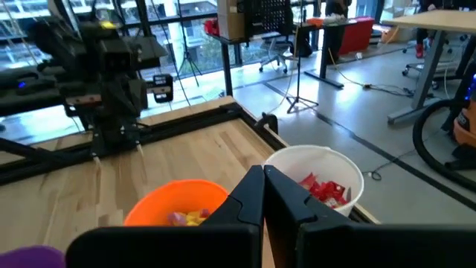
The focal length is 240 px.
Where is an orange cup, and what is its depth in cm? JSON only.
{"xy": [186, 196], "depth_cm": 37.0}
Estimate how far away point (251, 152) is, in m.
0.607
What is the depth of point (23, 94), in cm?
91.0
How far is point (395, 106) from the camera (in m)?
2.585
